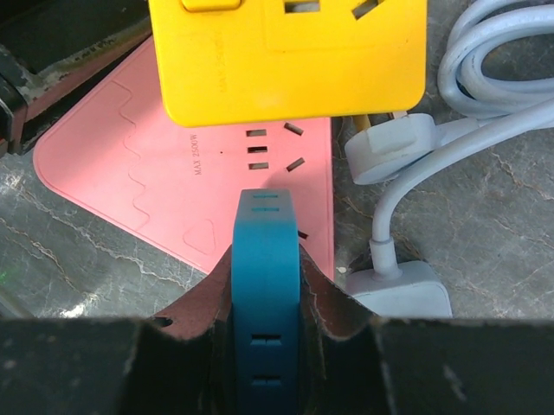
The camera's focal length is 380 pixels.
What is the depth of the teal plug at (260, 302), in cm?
9.1
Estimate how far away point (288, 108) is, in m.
0.084
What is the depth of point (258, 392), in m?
0.094
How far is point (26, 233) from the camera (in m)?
0.213
